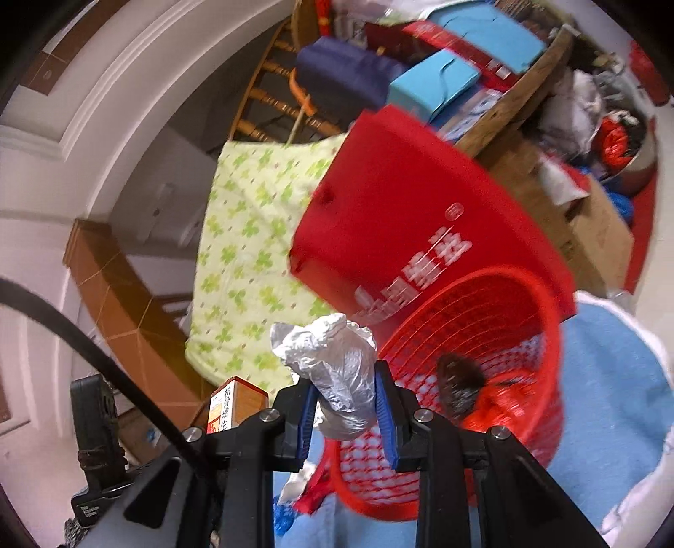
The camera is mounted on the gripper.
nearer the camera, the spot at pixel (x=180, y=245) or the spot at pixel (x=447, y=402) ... The spot at pixel (x=447, y=402)
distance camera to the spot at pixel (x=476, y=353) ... 28.9 cm
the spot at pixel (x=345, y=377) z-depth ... 10.9 cm
